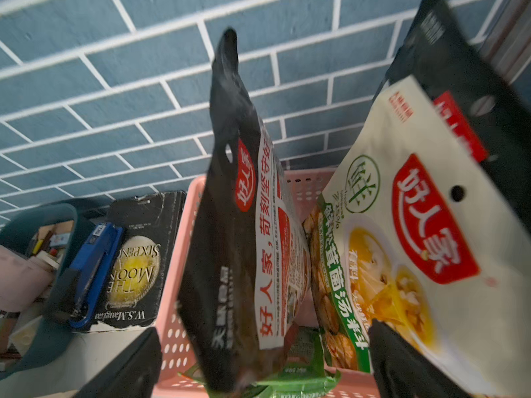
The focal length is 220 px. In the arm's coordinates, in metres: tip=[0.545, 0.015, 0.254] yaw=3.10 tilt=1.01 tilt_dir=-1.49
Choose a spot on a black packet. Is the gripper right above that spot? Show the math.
Black packet: at (459, 72)
Where the gripper would land: (273, 338)
Offset right in the picture ≈ 0.118 m
Offset up in the picture ≈ 0.125 m
Picture right, in the arm's axes = (cos(yaw), sin(yaw)) = (cos(3.10), sin(3.10)) = (-0.999, 0.042)
Picture up, in the arm's axes = (-sin(yaw), cos(yaw)) = (-0.042, -0.999)
Move = offset right × picture right + offset up × picture up = 0.118 × (-0.999, 0.042) + 0.125 × (-0.042, -0.999) = (-0.123, -0.120) m
New position = tip + move = (0.545, 0.015) + (-0.123, -0.120) = (0.422, -0.105) m
Length of the move = √((-0.123)² + (-0.120)²) = 0.172 m
Lined up (within 0.02 m)? 0.172 ≥ 0.02, so no
